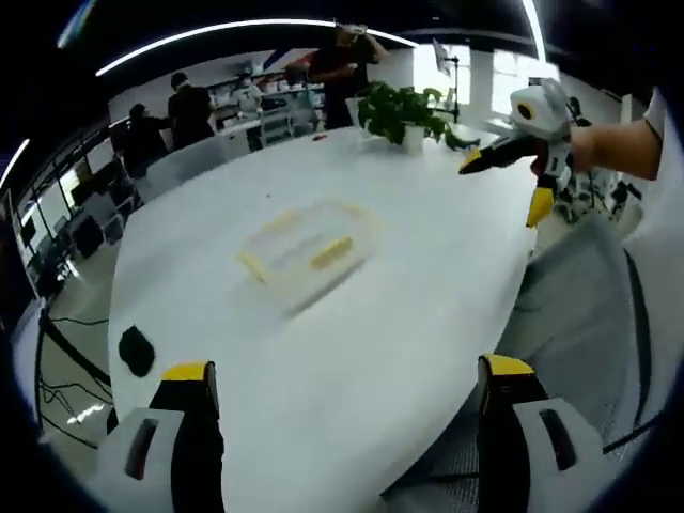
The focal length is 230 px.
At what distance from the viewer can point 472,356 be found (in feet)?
0.73

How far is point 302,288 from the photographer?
1.058 feet

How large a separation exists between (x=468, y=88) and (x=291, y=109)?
457.2cm

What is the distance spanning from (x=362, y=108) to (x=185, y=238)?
73.0cm

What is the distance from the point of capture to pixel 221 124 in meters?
3.75

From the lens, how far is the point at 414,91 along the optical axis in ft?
2.16

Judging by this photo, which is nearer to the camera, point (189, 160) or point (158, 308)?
point (158, 308)

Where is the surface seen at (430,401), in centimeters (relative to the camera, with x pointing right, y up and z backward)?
(8.7, -15.2, -19.2)

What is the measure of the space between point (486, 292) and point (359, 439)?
26.5cm

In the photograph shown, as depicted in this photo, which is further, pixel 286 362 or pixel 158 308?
pixel 158 308

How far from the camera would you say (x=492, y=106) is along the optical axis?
3664 mm

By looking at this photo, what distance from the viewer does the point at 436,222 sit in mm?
429

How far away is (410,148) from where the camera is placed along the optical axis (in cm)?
74.5

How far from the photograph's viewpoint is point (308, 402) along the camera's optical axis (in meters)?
0.20

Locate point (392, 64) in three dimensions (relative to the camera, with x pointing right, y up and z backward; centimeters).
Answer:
(105.0, 444.7, -375.0)

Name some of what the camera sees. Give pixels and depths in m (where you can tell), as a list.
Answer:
- clear container (309, 251)
- white tabletop (406, 321): 0.271 m

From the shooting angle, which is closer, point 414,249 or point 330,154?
point 414,249

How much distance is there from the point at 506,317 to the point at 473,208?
1.000 feet
